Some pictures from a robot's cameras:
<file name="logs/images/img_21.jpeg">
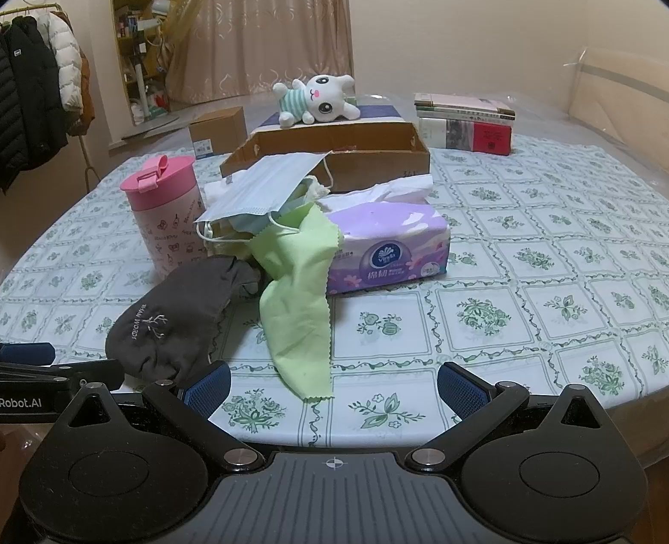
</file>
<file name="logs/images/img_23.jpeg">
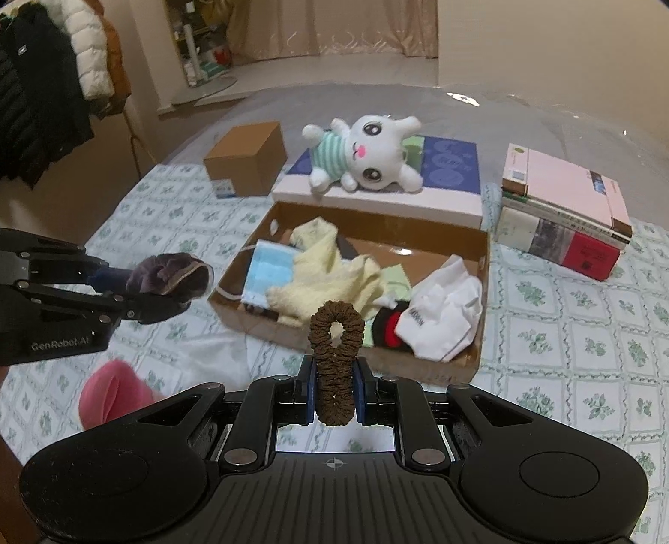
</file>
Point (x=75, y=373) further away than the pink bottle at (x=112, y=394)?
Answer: Yes.
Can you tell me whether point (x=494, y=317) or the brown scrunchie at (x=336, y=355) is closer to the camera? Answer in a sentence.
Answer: It looks like the brown scrunchie at (x=336, y=355) is nearer.
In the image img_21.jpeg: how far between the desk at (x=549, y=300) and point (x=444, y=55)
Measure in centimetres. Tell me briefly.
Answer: About 146.0 cm.
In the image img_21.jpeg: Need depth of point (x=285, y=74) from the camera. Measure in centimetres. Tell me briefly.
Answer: Roughly 194.1 cm from the viewpoint.
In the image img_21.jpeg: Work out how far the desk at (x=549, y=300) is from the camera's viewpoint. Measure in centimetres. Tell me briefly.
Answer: About 27.9 cm.
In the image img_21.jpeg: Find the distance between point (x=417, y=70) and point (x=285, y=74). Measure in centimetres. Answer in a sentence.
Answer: I get 107.2 cm.
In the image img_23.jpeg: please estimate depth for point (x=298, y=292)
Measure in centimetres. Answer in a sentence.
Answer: It's roughly 35.8 cm from the lens.
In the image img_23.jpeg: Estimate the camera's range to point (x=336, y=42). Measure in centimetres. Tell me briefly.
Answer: Roughly 161.7 cm.
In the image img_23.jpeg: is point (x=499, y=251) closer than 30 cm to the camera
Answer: No.
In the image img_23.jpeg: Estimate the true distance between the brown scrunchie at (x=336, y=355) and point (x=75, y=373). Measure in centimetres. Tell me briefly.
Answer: Approximately 53.4 cm.
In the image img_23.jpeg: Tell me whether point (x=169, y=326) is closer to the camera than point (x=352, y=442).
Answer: No.
